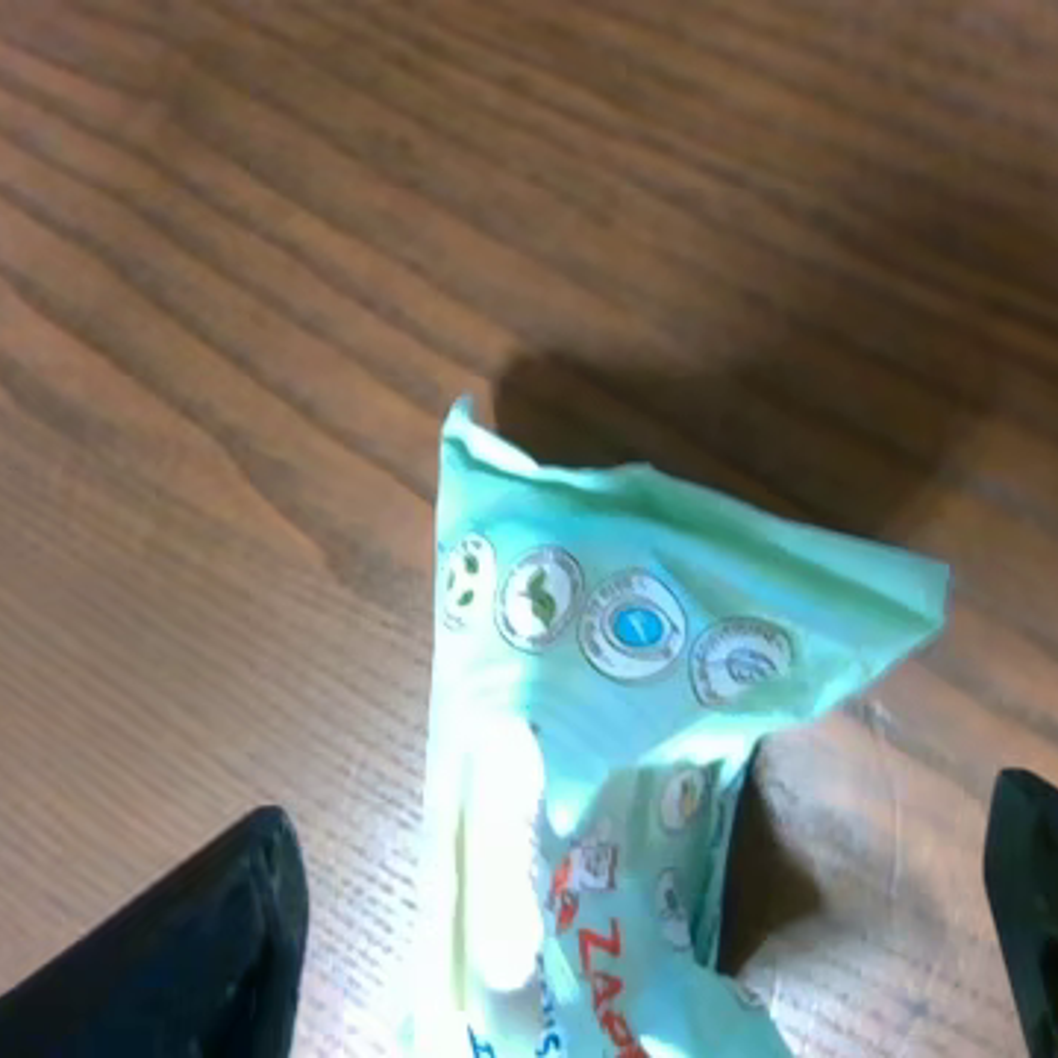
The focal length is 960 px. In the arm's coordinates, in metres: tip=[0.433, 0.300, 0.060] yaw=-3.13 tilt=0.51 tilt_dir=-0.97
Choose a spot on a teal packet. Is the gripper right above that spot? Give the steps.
Teal packet: pixel (668, 621)
Spot straight below the gripper: (722, 747)
Error right in the image ≈ -0.002 m
Error up in the image ≈ 0.022 m
Image right, in the arm's axes = (cos(yaw), sin(yaw)) = (cos(-3.13), sin(-3.13)) = (-1.000, -0.012)
Image up, in the arm's axes = (-sin(yaw), cos(yaw)) = (0.012, -1.000)
Move = error right × image right + error up × image up = -0.002 × (-1.000, -0.012) + 0.022 × (0.012, -1.000) = (0.002, -0.022) m
New position = tip + move = (0.433, 0.300) + (0.002, -0.022) = (0.435, 0.278) m
Distance to move = √(0.002² + (-0.022)²) = 0.022 m
Lined up (within 0.02 m)? 0.022 ≥ 0.02, so no
